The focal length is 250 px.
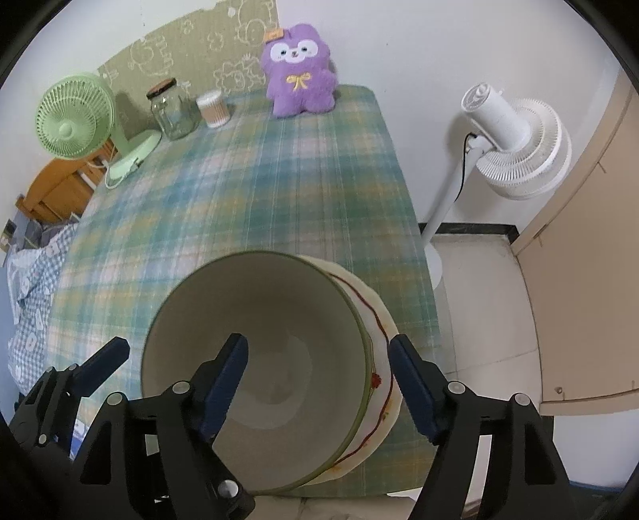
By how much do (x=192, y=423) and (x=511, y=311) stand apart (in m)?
1.260

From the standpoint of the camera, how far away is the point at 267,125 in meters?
0.394

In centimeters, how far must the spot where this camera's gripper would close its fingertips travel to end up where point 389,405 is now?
8.1

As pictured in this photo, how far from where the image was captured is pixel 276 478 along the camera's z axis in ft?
0.262

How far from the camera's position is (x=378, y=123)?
1.207ft

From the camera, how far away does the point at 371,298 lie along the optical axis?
0.194 metres

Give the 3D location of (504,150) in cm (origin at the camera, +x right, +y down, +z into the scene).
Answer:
(41.7, -27.8, 37.9)

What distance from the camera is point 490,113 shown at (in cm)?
31.5

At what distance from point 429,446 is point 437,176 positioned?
0.804 m

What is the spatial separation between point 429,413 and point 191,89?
70.9 centimetres

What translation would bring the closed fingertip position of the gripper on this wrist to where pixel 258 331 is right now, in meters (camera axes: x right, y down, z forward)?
(-0.037, -0.002, 0.016)

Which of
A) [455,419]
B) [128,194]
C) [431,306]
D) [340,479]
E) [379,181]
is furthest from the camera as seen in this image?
[128,194]

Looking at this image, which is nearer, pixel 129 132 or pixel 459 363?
pixel 129 132

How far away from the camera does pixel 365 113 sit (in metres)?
0.384

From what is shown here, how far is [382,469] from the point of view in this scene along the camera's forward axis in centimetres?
17.1

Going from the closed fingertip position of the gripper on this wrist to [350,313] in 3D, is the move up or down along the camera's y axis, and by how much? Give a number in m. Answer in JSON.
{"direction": "up", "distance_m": 0.019}

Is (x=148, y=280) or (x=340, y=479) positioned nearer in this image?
(x=340, y=479)

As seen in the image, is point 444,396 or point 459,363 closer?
point 444,396

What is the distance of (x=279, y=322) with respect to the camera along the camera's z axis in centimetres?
14.1

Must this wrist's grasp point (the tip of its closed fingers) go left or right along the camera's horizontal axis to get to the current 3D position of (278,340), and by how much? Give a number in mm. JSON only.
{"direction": "left", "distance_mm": 25}

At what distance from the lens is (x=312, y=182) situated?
31.6cm

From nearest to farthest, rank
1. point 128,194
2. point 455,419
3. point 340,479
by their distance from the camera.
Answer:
1. point 455,419
2. point 340,479
3. point 128,194

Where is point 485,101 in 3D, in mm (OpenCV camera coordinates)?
(322, -330, 299)

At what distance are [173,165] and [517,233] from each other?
1.423m

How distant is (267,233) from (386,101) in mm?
495

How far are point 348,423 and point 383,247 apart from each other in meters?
0.208

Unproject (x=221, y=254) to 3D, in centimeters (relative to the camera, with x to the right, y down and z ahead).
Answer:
(-11.7, -2.4, 28.3)
